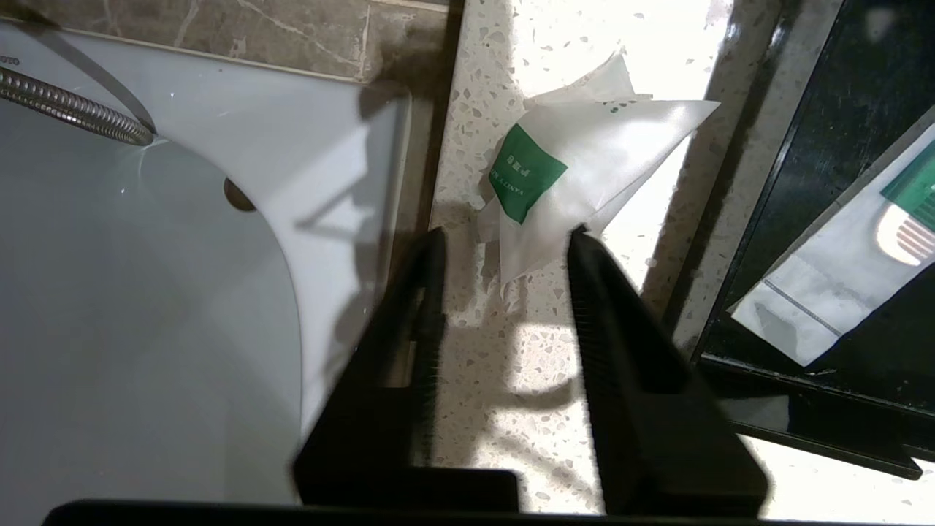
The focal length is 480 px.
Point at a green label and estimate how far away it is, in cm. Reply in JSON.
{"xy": [527, 170], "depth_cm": 16.4}
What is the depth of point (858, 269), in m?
0.176
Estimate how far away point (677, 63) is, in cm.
17.6
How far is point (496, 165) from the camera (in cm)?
16.9
